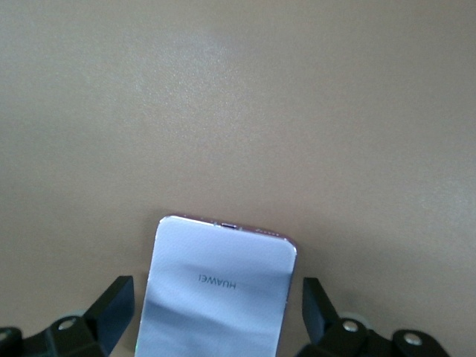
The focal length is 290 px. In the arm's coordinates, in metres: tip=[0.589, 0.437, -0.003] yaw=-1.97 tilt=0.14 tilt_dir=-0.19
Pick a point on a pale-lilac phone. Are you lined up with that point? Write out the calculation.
Pale-lilac phone: pixel (215, 297)
Where the gripper would land: (220, 284)
Offset right in the image ≈ -0.002 m
Offset up in the image ≈ -0.003 m
Image right, in the arm's axes = (cos(yaw), sin(yaw)) = (cos(-1.97), sin(-1.97)) = (-0.389, -0.921)
Image up, in the arm's axes = (-sin(yaw), cos(yaw)) = (0.921, -0.389)
Move = offset right × image right + offset up × image up = -0.002 × (-0.389, -0.921) + (-0.003) × (0.921, -0.389) = (-0.002, 0.003) m
Goal = tip + move = (0.589, 0.437) + (-0.002, 0.003) = (0.587, 0.440) m
Distance to move = √((-0.002)² + 0.003²) = 0.004 m
Lined up (within 0.02 m)? 0.004 < 0.02, so yes
